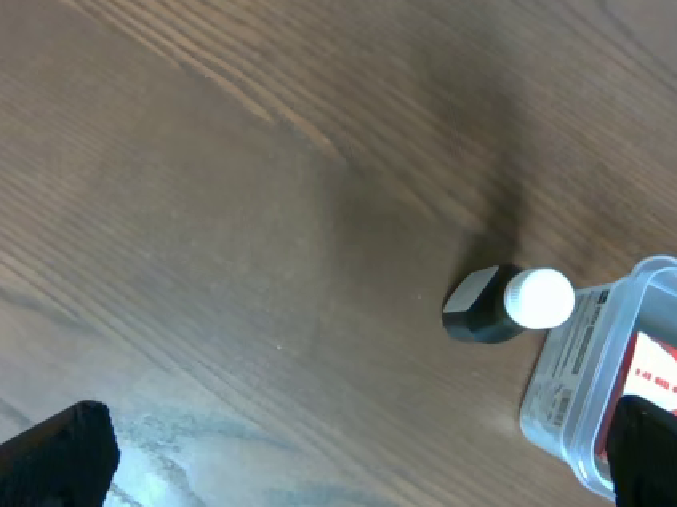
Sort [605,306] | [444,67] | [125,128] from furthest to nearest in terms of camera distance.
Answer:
[444,67], [125,128], [605,306]

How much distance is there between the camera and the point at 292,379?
0.347 m

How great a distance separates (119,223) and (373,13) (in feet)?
0.794

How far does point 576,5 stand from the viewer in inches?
16.26

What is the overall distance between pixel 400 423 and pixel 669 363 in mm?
179

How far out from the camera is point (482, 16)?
0.402 m

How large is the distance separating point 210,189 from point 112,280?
0.088 metres

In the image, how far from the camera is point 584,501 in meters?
0.355

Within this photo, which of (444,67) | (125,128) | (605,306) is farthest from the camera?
(444,67)

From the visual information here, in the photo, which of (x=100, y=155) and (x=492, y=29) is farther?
(x=492, y=29)

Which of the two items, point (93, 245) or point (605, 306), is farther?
point (93, 245)

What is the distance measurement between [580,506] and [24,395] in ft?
1.224

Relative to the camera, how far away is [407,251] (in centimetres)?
36.8

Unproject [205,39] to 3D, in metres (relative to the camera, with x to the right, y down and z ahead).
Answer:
(-0.096, -0.156, 0.375)

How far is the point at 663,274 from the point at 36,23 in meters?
0.437

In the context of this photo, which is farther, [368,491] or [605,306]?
[368,491]

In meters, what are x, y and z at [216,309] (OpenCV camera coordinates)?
(-0.081, 0.037, 0.349)

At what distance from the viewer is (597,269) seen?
0.381 meters

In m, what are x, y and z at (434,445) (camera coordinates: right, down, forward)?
(0.065, 0.129, 0.351)

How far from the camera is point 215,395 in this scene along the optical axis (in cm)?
34.1

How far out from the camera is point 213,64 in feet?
1.223

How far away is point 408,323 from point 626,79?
0.877 feet

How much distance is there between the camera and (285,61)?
379 mm
